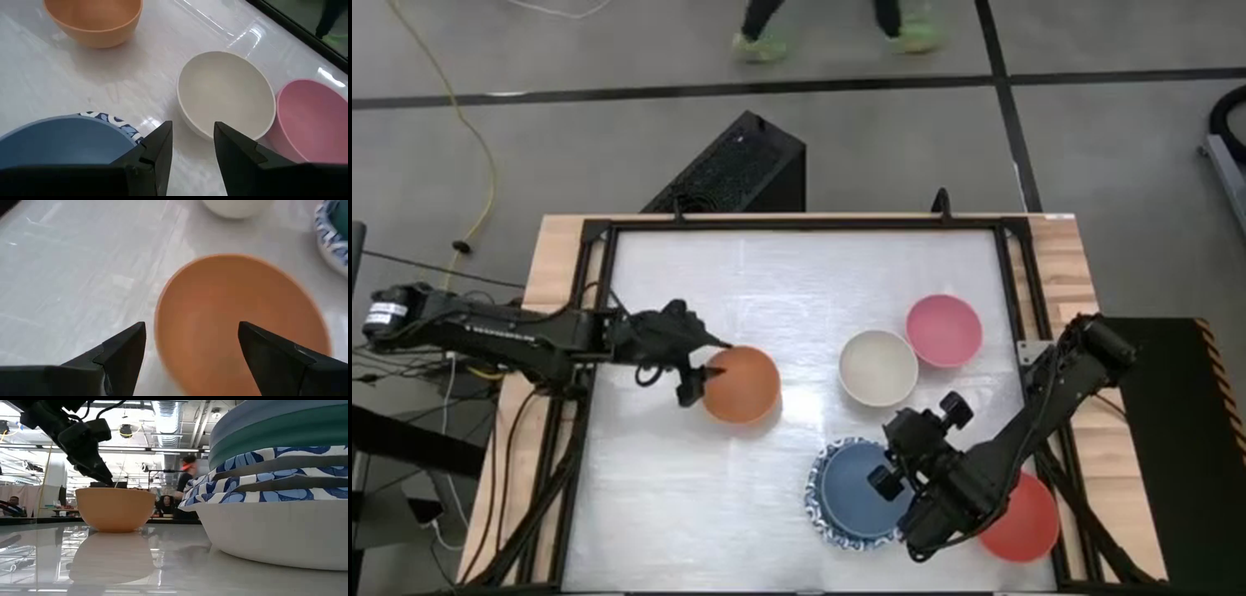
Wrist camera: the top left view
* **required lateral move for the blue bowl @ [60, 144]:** left
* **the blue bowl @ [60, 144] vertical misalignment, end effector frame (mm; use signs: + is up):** -70
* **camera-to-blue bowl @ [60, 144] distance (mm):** 211
